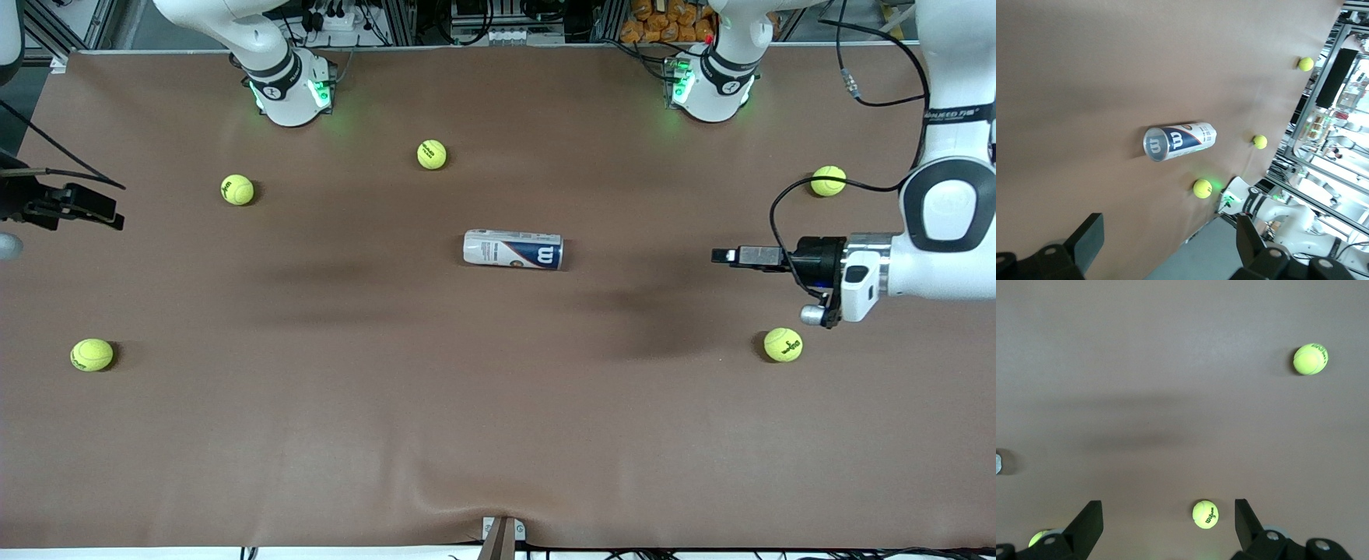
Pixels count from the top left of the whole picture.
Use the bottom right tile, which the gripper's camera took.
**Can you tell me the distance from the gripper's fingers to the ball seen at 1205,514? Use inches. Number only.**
17.6

